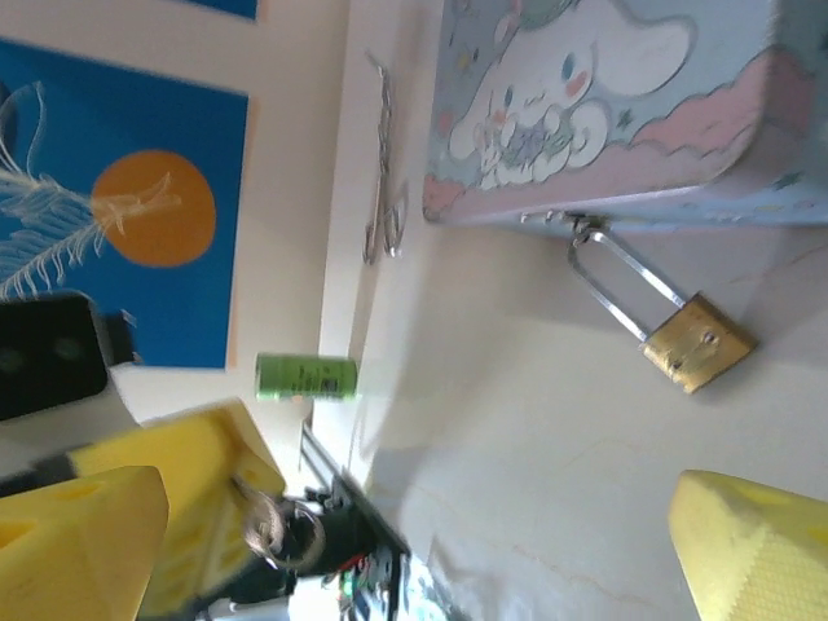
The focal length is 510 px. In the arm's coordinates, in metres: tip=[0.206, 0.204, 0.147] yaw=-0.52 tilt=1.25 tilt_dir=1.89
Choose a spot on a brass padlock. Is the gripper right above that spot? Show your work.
Brass padlock: pixel (699, 343)
Going straight down, the gripper lands: right of the image
Error right in the image ~ -0.029 m
Error up in the image ~ 0.040 m
Image right, in the arm's axes = (cos(yaw), sin(yaw)) = (cos(-0.52), sin(-0.52)) = (0.868, -0.497)
Image up, in the arm's axes = (-sin(yaw), cos(yaw)) = (0.497, 0.868)
Move = error right * image right + error up * image up = -0.029 * (0.868, -0.497) + 0.040 * (0.497, 0.868) = (-0.005, 0.049) m
New position = tip + move = (0.206, 0.204) + (-0.005, 0.049) = (0.201, 0.253) m
Distance to move = sqrt((-0.005)**2 + 0.049**2) = 0.049 m
Lined up (within 0.02 m)? 0.049 >= 0.02, so no
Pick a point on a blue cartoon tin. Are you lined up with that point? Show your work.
Blue cartoon tin: pixel (608, 91)
Going straight down, the gripper lands: right of the image
Error right in the image ~ -0.005 m
Error up in the image ~ 0.107 m
Image right, in the arm's axes = (cos(yaw), sin(yaw)) = (cos(-0.52), sin(-0.52)) = (0.868, -0.497)
Image up, in the arm's axes = (-sin(yaw), cos(yaw)) = (0.497, 0.868)
Move = error right * image right + error up * image up = -0.005 * (0.868, -0.497) + 0.107 * (0.497, 0.868) = (0.049, 0.095) m
New position = tip + move = (0.206, 0.204) + (0.049, 0.095) = (0.255, 0.299) m
Distance to move = sqrt(0.049**2 + 0.095**2) = 0.107 m
Lined up (within 0.02 m)? 0.107 >= 0.02, so no
